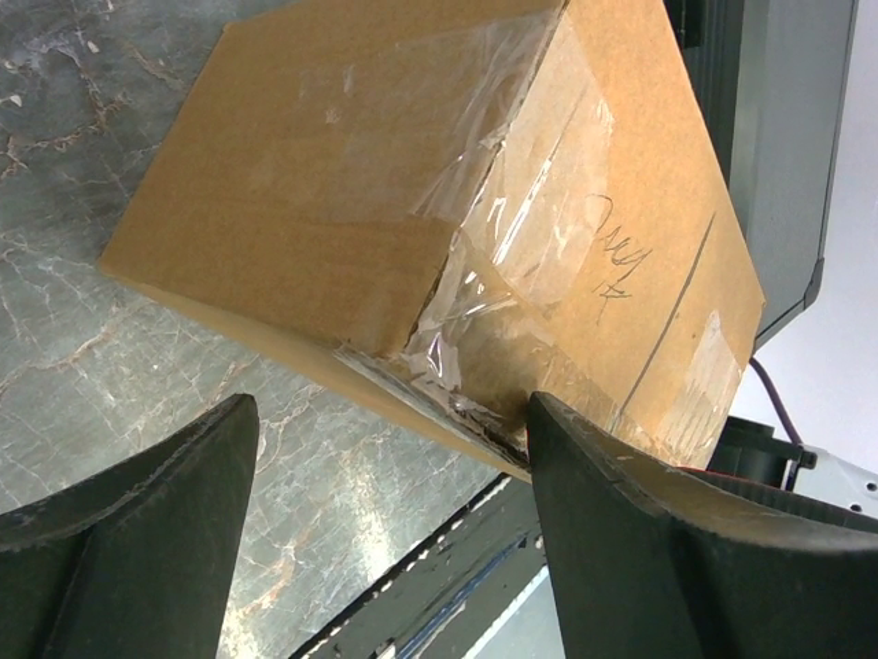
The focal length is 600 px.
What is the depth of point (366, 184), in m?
0.13
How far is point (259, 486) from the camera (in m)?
0.28
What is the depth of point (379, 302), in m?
0.11
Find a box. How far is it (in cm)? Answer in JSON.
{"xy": [432, 213], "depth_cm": 11.2}
